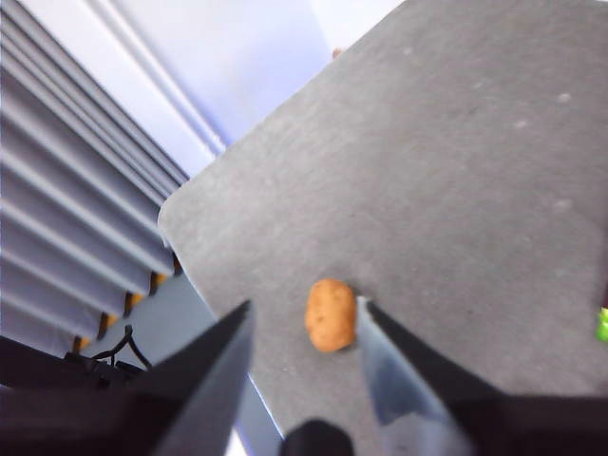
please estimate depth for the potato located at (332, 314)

about 502 mm

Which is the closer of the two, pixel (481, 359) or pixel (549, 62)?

pixel (481, 359)

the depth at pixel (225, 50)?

about 1298 mm

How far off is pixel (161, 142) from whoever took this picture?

about 1502 mm

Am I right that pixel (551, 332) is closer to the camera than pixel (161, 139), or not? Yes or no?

yes

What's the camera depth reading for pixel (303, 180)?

about 725 mm

